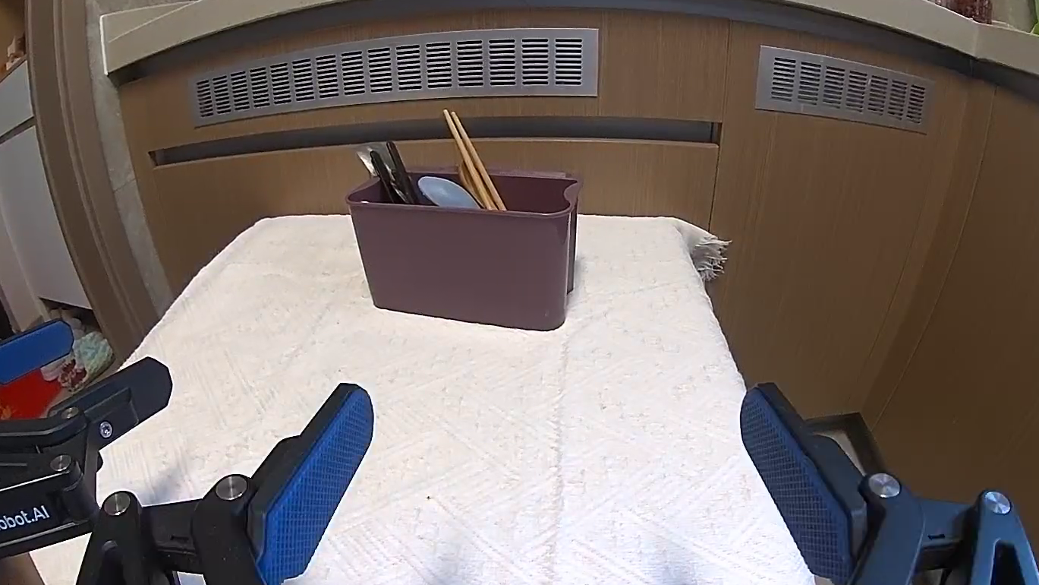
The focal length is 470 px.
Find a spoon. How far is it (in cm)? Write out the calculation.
Position in the image: (442, 192)
Edge pixels: (416, 187), (474, 198)
Size in pixels = √((474 - 416)² + (198 - 187)²) = 59 px
Actual size ≈ 4.7 cm
Distance from the camera = focal length · actual size / size in pixels = 470 · 4.7 / 59 = 37.4 cm
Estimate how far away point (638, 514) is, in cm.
22.6
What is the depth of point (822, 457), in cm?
7.5
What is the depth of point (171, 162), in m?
0.563
